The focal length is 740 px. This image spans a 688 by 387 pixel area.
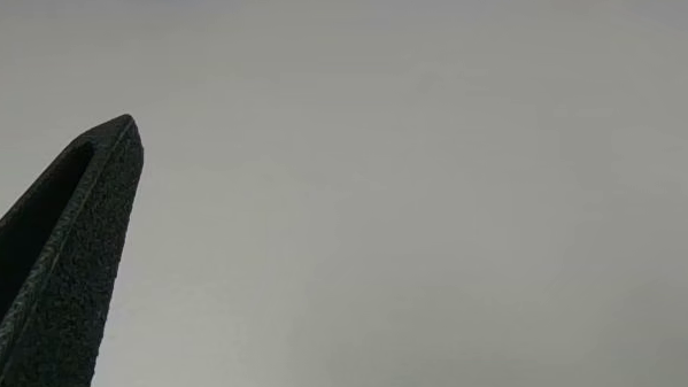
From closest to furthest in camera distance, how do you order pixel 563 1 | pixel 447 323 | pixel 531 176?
pixel 447 323 < pixel 531 176 < pixel 563 1

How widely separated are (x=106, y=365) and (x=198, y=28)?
0.219 meters

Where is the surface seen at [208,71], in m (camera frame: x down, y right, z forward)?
(-0.064, -0.070, 0.390)

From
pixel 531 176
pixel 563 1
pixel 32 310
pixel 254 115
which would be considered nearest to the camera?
pixel 32 310

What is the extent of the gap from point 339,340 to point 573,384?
8.1 centimetres

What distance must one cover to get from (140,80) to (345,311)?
0.186 meters

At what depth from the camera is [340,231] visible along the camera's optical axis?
301mm

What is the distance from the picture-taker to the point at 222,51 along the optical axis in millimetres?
402

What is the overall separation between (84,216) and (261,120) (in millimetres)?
262

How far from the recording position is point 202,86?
1.247ft

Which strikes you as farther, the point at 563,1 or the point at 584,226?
the point at 563,1

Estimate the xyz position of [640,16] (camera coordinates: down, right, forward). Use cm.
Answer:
(-9.8, 16.5, 39.9)

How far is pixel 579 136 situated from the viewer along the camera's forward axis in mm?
332

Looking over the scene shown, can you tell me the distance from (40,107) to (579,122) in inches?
10.41

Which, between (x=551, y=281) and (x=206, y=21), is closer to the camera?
(x=551, y=281)

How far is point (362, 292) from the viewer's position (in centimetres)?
27.8

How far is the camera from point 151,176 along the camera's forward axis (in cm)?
33.4

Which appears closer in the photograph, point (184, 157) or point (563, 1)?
point (184, 157)

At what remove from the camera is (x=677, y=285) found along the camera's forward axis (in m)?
0.268

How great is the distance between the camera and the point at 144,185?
330mm

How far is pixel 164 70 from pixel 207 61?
23 millimetres

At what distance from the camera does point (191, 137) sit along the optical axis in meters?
0.351

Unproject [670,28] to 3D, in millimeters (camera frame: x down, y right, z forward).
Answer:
(-90, 178, 390)
